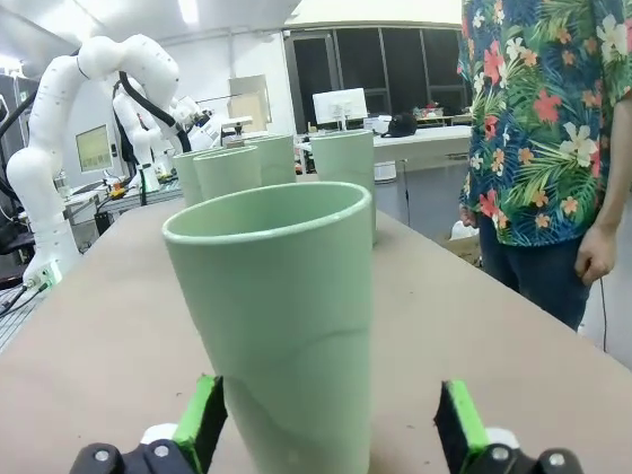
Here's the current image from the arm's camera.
> How far does the camera sit from point 271,33? Tell me briefly.
Relative to the camera, point 271,33 sits at a depth of 5.81 m.
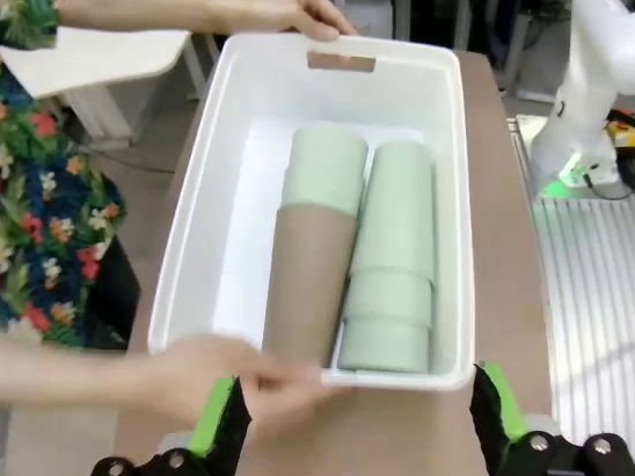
> How far does the camera sit from point 102,379? Tell me briefly.
Relative to the camera, point 102,379 sits at a depth of 0.27 m.
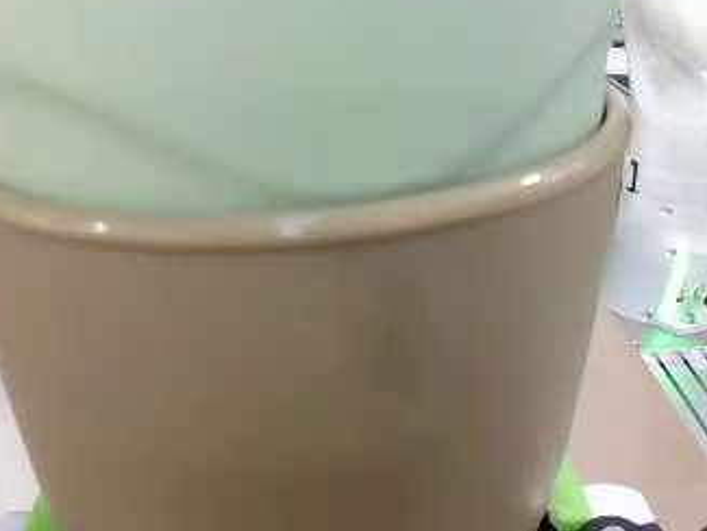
> How far does the camera sit from point 449,466? Tell me briefly.
Relative to the camera, point 449,466 sits at a depth of 0.08 m.
